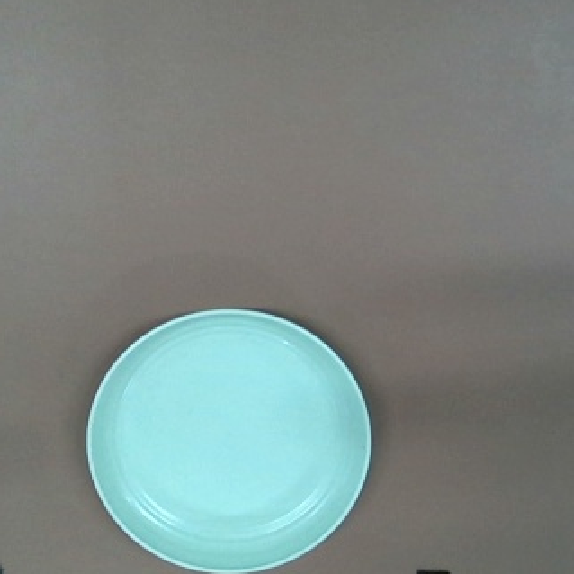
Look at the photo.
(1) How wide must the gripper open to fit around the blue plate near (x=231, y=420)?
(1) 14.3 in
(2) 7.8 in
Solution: 2
